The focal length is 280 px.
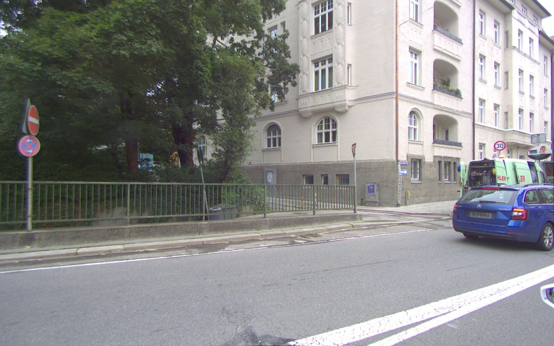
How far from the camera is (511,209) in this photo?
6.10 meters

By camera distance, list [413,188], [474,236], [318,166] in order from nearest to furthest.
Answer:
[474,236] → [413,188] → [318,166]

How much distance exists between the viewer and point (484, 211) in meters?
6.29

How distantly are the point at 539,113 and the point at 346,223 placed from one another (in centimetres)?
3585

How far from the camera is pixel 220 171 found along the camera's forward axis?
1606cm

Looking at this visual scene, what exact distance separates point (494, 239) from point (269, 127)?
18.7m

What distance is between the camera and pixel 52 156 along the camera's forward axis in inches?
438

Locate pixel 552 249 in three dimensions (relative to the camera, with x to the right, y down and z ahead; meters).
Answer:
(6.03, 1.57, 6.28)

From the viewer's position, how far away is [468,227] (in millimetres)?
6638

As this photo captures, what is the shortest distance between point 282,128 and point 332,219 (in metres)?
13.9

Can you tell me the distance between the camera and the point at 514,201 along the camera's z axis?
20.1 feet

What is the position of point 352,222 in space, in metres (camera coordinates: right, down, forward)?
(2.42, 1.52, 9.41)

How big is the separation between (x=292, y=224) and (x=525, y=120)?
31048 millimetres

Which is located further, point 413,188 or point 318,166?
point 318,166

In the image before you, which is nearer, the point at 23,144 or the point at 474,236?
the point at 23,144

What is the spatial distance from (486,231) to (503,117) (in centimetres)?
2629

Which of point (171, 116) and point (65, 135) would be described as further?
point (65, 135)

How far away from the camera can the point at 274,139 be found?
76.7ft

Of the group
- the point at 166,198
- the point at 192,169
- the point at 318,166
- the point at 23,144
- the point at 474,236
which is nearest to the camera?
the point at 23,144

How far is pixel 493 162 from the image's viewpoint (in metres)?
12.0

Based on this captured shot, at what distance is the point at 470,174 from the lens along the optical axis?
46.7 ft

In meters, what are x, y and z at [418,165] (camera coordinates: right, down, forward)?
(9.23, -0.63, 18.85)

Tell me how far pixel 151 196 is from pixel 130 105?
414 centimetres
